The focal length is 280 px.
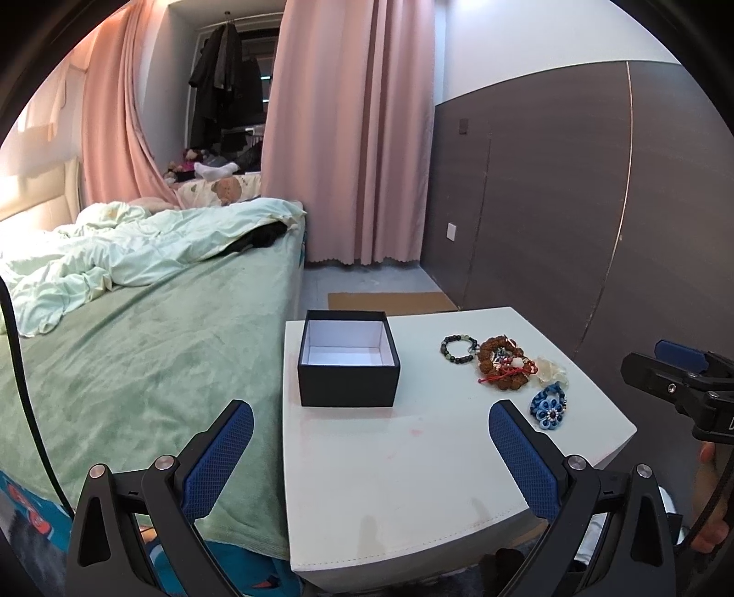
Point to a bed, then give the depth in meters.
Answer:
(138, 349), 0.334 meters

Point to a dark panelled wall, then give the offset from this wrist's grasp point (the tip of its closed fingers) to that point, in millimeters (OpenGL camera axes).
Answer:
(551, 193), offset (608, 455, -602)

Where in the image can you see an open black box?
(347, 361)

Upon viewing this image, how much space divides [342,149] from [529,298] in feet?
4.293

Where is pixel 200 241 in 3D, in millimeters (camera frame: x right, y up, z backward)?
(-469, 216, -663)

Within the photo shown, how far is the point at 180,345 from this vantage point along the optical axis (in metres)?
0.359

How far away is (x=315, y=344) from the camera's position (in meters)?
0.388

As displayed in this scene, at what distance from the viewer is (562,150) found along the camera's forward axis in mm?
627

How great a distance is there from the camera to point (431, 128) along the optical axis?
148.7cm

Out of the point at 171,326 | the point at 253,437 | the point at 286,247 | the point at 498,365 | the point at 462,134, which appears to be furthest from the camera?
the point at 462,134

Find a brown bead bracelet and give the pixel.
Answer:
[503, 365]

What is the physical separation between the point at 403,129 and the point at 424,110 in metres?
0.193

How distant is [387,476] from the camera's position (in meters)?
0.229

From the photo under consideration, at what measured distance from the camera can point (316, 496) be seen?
0.205 meters

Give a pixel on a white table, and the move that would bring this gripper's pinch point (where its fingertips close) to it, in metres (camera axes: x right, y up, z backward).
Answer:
(404, 473), offset (0.033, -0.107, -0.101)

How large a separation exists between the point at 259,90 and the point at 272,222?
2.010 m

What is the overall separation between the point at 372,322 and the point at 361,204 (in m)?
1.449

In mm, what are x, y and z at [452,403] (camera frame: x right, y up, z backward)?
(98, -100, -314)

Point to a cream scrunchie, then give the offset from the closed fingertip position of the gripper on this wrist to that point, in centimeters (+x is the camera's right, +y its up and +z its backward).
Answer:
(553,370), offset (26.6, -3.9, -21.1)

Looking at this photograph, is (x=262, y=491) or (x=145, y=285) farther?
(x=145, y=285)

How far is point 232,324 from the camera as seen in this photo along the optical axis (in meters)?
0.422

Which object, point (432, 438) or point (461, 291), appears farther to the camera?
point (461, 291)

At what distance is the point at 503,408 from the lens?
9.6cm
